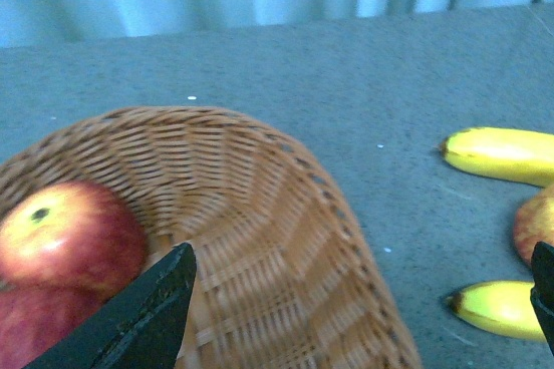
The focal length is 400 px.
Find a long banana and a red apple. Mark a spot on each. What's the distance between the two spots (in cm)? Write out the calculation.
Long banana: at (536, 158), depth ≈ 30.8 cm
Red apple: at (74, 235), depth ≈ 20.8 cm
Offset across the image ≈ 29.9 cm
Depth offset = 30.8 - 20.8 = 10.0 cm
Straight-line distance = sqrt(offset across the image^2 + depth offset^2) = sqrt(29.9^2 + 10.0^2) = 31.5 cm
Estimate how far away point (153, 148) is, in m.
0.280
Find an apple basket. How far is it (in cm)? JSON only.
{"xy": [293, 319], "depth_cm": 24.5}
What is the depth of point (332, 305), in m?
0.226
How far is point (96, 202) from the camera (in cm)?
22.3
